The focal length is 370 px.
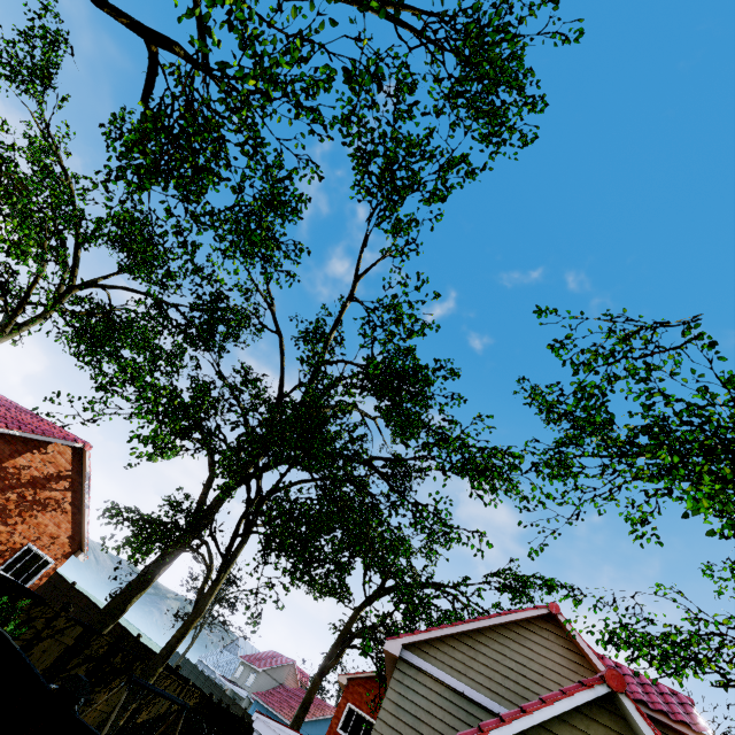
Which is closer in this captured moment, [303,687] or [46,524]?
[46,524]

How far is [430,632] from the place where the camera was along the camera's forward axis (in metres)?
11.6

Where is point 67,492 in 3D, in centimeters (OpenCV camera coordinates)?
(-1457, 604, 1783)

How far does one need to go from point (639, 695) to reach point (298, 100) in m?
17.1

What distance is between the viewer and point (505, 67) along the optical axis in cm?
630

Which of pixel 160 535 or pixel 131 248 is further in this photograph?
pixel 131 248

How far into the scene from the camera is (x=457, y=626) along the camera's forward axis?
11.7m

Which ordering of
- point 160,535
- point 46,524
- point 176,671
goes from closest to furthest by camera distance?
1. point 160,535
2. point 46,524
3. point 176,671

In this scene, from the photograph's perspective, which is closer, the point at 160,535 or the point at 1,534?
the point at 160,535

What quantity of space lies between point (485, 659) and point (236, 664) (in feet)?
243

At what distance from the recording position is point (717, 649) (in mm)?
6676

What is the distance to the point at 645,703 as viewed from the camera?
10.6m

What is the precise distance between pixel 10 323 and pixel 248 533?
109ft

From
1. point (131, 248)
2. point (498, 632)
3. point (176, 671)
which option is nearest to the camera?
point (498, 632)

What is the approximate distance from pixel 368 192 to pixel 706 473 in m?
15.7

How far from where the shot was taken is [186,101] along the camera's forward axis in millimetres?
6270

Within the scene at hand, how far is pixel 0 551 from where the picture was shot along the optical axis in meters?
16.0

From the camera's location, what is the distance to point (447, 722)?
10.2 meters

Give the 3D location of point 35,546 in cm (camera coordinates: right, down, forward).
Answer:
(-1551, 833, 1714)

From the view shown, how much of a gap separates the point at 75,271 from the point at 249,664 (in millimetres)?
57952

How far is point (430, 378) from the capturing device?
20.7m

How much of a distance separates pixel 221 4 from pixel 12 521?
21671 millimetres

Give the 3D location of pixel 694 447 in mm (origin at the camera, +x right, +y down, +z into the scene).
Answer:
(5793, 1415, 6516)
